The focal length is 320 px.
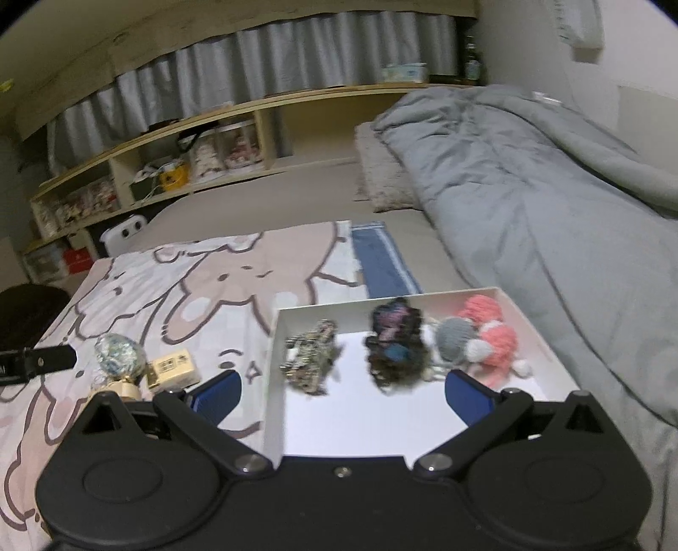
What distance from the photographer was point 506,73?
0.95m

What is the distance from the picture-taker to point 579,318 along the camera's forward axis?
287mm

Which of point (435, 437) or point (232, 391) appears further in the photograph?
point (435, 437)

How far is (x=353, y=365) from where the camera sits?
0.38 meters

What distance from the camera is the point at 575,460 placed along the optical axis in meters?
0.05

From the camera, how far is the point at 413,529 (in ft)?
0.13

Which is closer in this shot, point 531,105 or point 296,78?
point 531,105

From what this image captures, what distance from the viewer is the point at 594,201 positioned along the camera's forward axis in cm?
38.3

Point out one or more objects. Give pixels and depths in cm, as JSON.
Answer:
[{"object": "grey duvet", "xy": [530, 182], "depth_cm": 48.8}, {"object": "white tray", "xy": [367, 424], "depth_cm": 30.8}, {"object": "striped scrunchie", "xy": [309, 360], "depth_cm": 33.6}, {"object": "dark scrunchie", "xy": [394, 343], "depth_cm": 33.5}]

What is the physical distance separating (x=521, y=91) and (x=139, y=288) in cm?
114.5

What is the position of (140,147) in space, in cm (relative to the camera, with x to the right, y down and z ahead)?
(-101.0, -71.9, 118.2)

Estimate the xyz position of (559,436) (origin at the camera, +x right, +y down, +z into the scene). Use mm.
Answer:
(50, 33, 56)

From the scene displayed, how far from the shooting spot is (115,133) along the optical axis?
1.18 m

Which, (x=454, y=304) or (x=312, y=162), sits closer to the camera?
(x=454, y=304)

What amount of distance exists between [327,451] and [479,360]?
19.0 centimetres

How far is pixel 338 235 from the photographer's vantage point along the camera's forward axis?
25.04 inches

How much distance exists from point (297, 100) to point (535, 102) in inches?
31.16

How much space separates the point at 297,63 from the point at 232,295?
1.20 metres
